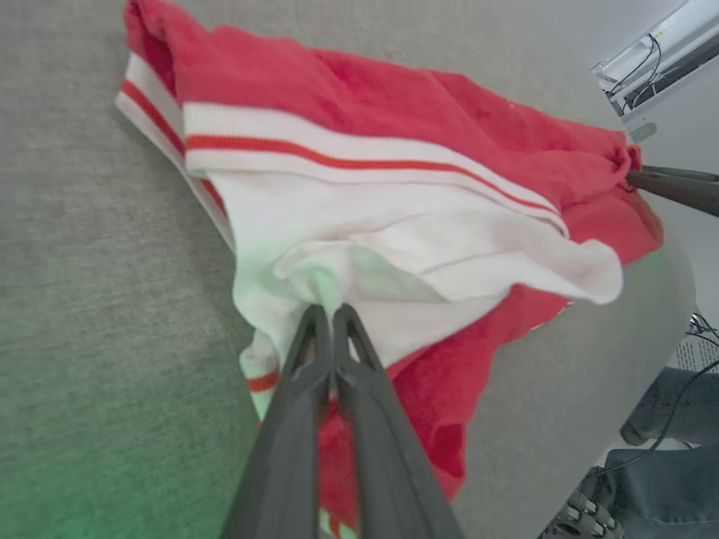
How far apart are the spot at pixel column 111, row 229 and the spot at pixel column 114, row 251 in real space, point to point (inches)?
0.3 inches
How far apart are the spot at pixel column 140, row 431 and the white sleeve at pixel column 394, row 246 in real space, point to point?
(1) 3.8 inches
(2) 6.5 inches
1
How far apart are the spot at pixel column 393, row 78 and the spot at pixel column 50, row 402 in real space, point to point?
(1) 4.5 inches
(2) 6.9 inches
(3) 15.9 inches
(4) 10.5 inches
2
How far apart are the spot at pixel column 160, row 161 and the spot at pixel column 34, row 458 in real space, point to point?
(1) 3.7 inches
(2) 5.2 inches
1
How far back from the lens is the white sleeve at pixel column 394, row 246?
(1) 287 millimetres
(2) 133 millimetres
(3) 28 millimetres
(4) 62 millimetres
2
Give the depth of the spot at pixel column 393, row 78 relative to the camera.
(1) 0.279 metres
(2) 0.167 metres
2
